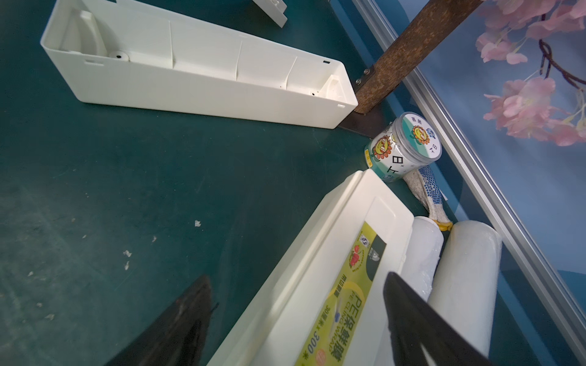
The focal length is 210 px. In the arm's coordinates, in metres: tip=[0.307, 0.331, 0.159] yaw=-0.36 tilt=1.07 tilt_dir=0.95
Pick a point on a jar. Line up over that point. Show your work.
Jar: at (406, 148)
Going straight down, the gripper lands at: (233, 299)
Offset right in the picture ~ 0.208 m
Offset up in the picture ~ 0.184 m
Picture right, in the arm's axes = (cos(yaw), sin(yaw)) = (cos(-0.36), sin(-0.36)) = (0.936, -0.352)
Picture up, in the arm's axes = (-sin(yaw), cos(yaw)) = (0.352, 0.936)
Move = offset right * picture right + offset up * picture up = 0.208 * (0.936, -0.352) + 0.184 * (0.352, 0.936) = (0.259, 0.099) m
Goal = tip + move = (0.307, 0.331) + (0.259, 0.099) = (0.566, 0.430) m
Length of the move = sqrt(0.259**2 + 0.099**2) = 0.277 m
Lined up to begin with (within 0.02 m)? 0.277 >= 0.02, so no
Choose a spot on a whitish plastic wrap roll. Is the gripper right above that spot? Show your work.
Whitish plastic wrap roll: at (462, 295)
Going straight down, the gripper lands at: (233, 299)
Offset right in the picture ~ 0.289 m
Offset up in the picture ~ 0.007 m
Picture right, in the arm's axes = (cos(yaw), sin(yaw)) = (cos(-0.36), sin(-0.36)) = (0.936, -0.352)
Picture up, in the arm's axes = (-sin(yaw), cos(yaw)) = (0.352, 0.936)
Move = offset right * picture right + offset up * picture up = 0.289 * (0.936, -0.352) + 0.007 * (0.352, 0.936) = (0.273, -0.095) m
Goal = tip + move = (0.307, 0.331) + (0.273, -0.095) = (0.580, 0.236) m
Length of the move = sqrt(0.273**2 + (-0.095)**2) = 0.289 m
Lined up (within 0.02 m)? 0.289 >= 0.02, so no
